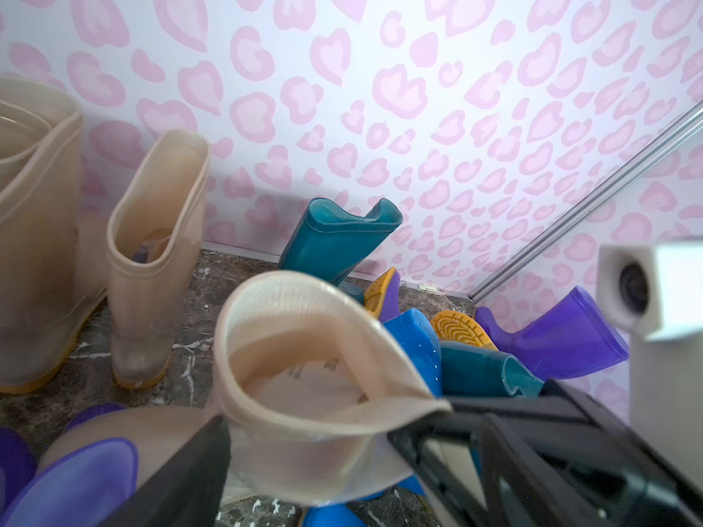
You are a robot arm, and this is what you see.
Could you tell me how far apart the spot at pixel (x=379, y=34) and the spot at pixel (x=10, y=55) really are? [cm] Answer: 43.8 centimetres
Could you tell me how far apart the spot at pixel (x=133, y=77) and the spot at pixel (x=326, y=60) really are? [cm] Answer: 24.9 centimetres
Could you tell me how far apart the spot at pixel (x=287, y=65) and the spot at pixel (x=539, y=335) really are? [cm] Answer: 72.2 centimetres
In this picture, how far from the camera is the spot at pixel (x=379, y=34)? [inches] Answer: 16.0 inches
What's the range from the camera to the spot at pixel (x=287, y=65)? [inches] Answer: 16.0 inches
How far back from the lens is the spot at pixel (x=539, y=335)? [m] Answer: 0.682 metres
